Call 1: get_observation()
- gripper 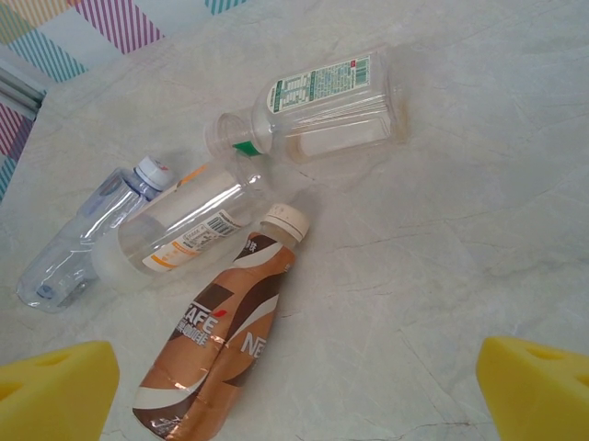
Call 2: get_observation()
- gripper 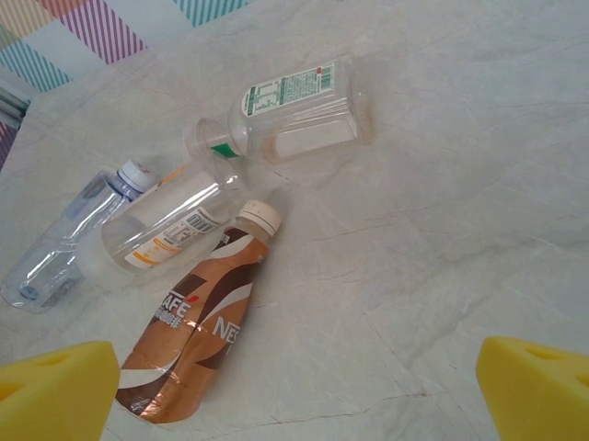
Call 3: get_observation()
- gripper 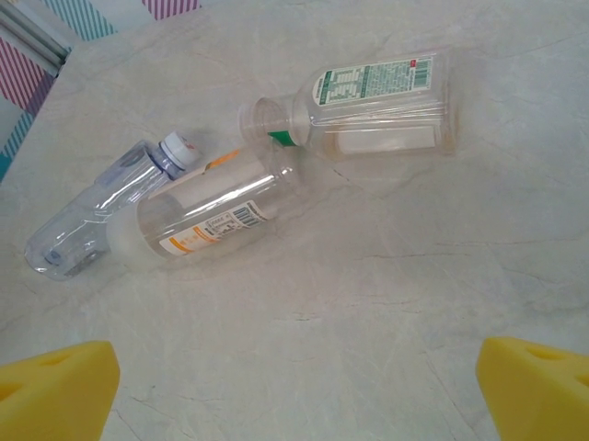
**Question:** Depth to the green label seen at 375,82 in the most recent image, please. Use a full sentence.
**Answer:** Relative to the camera, the green label seen at 375,82 in the most recent image sits at a depth of 22.8 centimetres.

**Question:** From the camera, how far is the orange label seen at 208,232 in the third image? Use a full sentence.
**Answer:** Seen from the camera, the orange label seen at 208,232 in the third image lies at a depth of 26.8 centimetres.

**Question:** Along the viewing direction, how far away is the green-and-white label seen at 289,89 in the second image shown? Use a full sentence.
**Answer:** The range from the camera to the green-and-white label seen at 289,89 in the second image shown is 26.8 centimetres.

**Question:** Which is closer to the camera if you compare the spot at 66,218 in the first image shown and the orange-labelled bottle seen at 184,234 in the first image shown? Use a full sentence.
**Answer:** Comparing the spot at 66,218 in the first image shown and the orange-labelled bottle seen at 184,234 in the first image shown, the smaller distance from the camera belongs to the orange-labelled bottle seen at 184,234 in the first image shown.

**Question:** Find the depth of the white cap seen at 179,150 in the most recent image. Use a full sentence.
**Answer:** The photo places the white cap seen at 179,150 in the most recent image at a depth of 31.8 centimetres.

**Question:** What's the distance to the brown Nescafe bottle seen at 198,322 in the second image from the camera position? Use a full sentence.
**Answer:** The camera is separated from the brown Nescafe bottle seen at 198,322 in the second image by 23.7 centimetres.

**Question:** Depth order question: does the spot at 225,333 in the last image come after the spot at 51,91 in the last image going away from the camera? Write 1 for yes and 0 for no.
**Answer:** 0

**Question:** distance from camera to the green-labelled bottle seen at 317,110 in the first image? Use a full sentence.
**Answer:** The camera's distance to the green-labelled bottle seen at 317,110 in the first image comes out to 24.5 centimetres.

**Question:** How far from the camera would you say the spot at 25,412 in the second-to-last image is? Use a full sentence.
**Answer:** The spot at 25,412 in the second-to-last image lies at roughly 6.4 centimetres from the camera.

